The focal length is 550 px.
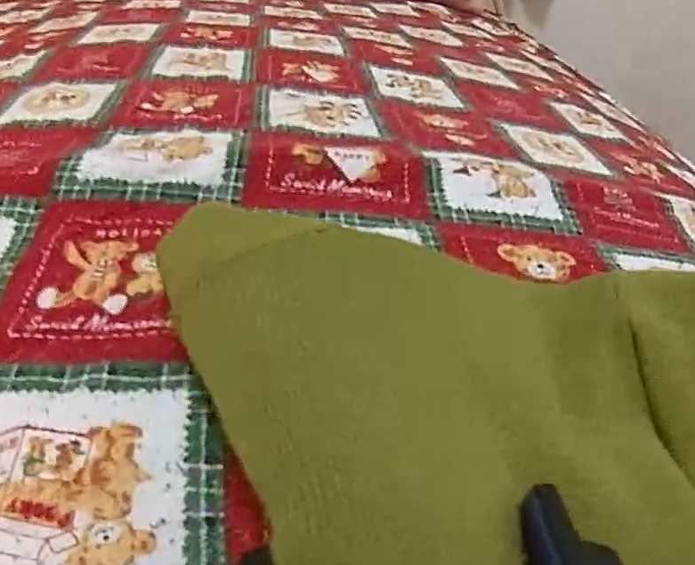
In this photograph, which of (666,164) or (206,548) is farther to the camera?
(666,164)

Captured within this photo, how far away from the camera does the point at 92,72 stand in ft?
1.24

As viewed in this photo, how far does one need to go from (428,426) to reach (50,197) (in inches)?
7.97

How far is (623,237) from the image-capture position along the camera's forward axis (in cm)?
30.3

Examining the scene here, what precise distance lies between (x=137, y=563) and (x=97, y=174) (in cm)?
18.4

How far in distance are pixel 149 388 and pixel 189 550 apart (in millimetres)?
56

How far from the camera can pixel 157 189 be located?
0.793 ft

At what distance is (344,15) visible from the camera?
706 millimetres

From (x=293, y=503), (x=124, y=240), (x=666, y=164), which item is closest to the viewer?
(x=293, y=503)

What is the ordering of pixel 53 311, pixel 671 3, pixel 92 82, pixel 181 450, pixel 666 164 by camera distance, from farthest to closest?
pixel 671 3 > pixel 666 164 > pixel 92 82 > pixel 53 311 > pixel 181 450

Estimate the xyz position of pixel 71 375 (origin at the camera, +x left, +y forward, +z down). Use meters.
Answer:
(0.089, 0.157, 0.026)

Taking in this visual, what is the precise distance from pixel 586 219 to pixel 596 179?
8.0 centimetres

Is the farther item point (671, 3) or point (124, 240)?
point (671, 3)

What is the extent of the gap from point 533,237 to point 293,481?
0.21m

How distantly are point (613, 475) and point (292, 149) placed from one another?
21.8 centimetres

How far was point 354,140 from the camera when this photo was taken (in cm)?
33.7

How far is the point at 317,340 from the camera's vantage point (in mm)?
144

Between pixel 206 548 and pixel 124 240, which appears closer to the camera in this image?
pixel 206 548

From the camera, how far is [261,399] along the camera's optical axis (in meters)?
0.14

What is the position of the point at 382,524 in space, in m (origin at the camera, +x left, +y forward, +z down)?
(-0.006, 0.101, 0.048)

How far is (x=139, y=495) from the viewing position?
0.13 meters

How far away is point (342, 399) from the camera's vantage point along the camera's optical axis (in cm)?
12.8

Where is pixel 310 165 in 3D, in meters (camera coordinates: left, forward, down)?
(0.020, 0.274, -0.060)
